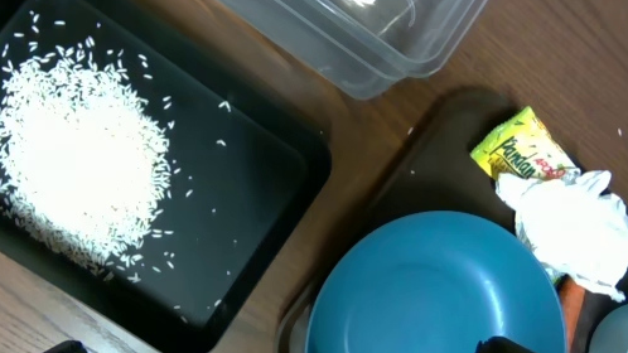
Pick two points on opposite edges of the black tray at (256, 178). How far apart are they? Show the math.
Actual size ≈ 20.6 cm
Edges: (15, 260), (171, 28)
Apparent size = sqrt((171 - 15)^2 + (260 - 28)^2) = 280 px
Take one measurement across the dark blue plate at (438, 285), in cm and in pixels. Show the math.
Actual size ≈ 19.1 cm
Edges: (310, 327), (564, 327)
Apparent size = 564 - 310 = 254 px
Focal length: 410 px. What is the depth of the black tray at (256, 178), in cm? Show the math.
Depth = focal length * actual size / apparent size = 410 * 20.6 / 280 = 30.2 cm
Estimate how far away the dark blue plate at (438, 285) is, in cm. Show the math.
Depth = focal length * actual size / apparent size = 410 * 19.1 / 254 = 30.8 cm
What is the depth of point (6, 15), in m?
0.30
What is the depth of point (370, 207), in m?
0.34
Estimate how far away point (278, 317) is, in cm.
32.5
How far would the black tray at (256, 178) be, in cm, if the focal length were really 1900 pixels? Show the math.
Depth = focal length * actual size / apparent size = 1900 * 20.6 / 280 = 139.8 cm
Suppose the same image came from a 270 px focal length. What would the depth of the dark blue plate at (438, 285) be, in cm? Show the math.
Depth = focal length * actual size / apparent size = 270 * 19.1 / 254 = 20.3 cm
